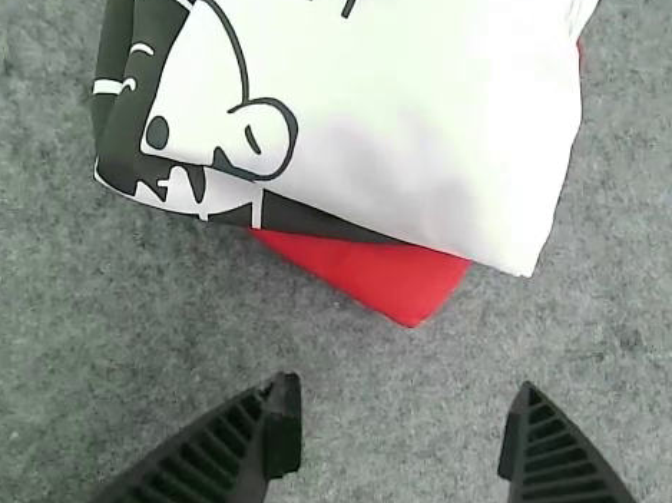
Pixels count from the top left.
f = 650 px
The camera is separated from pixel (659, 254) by 0.327 m.
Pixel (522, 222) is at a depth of 0.209 m.
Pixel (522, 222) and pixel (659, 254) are 0.156 m apart.
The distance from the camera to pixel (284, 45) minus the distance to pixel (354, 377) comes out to -0.061 m.
